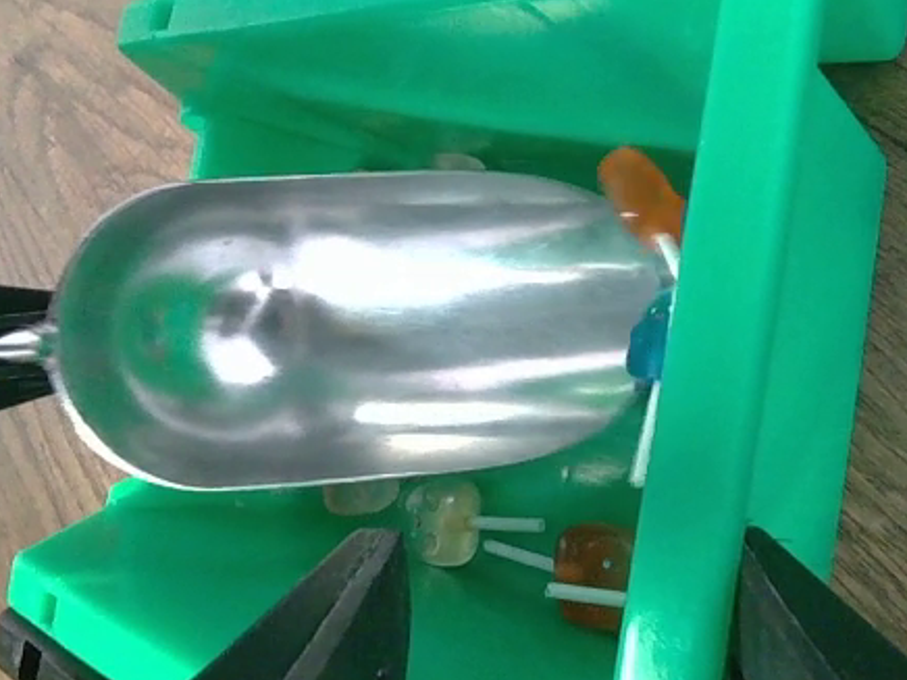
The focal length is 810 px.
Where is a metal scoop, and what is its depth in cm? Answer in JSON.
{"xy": [313, 329], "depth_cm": 14.7}
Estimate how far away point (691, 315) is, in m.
0.088
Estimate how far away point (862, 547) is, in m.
0.144
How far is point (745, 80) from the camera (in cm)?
8.7
